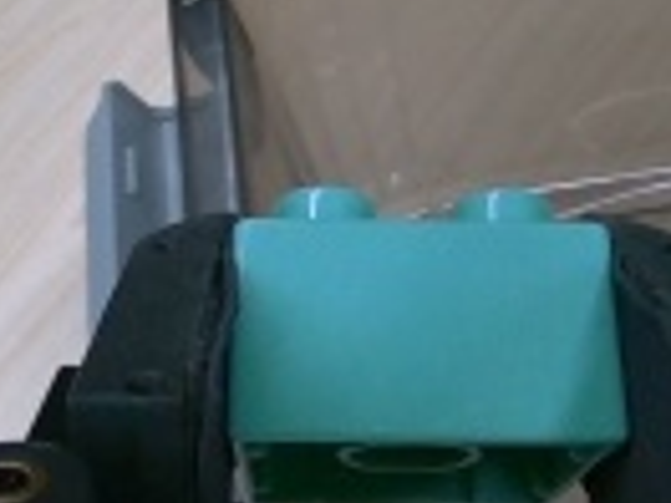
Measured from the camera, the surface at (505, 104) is 279 mm away.
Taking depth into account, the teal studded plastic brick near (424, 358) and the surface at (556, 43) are 185 mm apart.
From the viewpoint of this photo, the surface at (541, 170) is 308 mm away.
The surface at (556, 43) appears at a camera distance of 264 mm.
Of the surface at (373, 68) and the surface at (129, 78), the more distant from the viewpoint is the surface at (129, 78).
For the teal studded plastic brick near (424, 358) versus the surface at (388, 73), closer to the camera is the teal studded plastic brick near (424, 358).
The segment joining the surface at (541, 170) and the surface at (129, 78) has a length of 133 mm.
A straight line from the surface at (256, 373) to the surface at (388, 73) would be 176 mm long.
